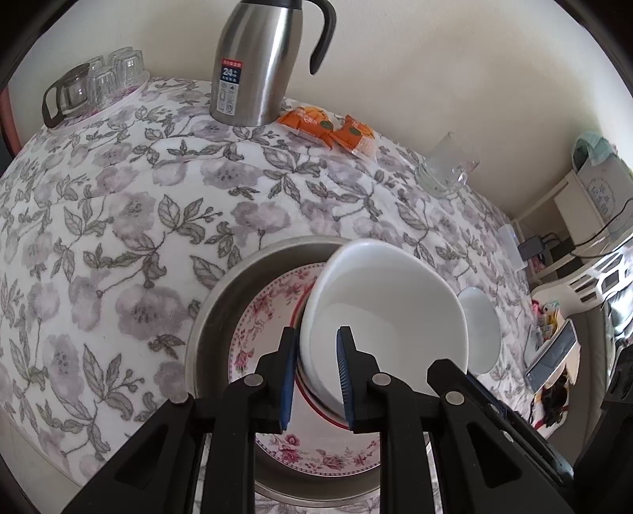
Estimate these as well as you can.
Of the white bowl at (387, 300) and the spot at pixel (163, 104), the one nearer the lens is the white bowl at (387, 300).
Of the spot at pixel (486, 110) and the floral plate at (269, 316), the one nearer the lens is the floral plate at (269, 316).
Of the spot at pixel (321, 393) and the counter at (119, 221), the one nearer the lens is the spot at pixel (321, 393).
